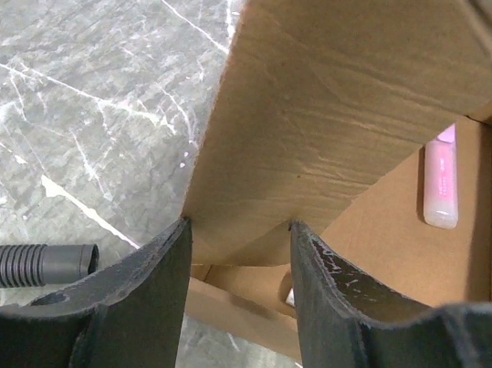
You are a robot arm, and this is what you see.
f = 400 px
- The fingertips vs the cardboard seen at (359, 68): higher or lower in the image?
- Lower.
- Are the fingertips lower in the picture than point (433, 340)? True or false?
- False.
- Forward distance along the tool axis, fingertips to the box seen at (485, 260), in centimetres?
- Approximately 5.1 cm.
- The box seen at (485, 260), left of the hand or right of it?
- Right.
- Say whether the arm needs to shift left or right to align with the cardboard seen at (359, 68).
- Right.
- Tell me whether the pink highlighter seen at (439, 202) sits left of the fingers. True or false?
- False.
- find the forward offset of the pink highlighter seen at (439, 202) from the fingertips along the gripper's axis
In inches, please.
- Approximately 3.4 in.
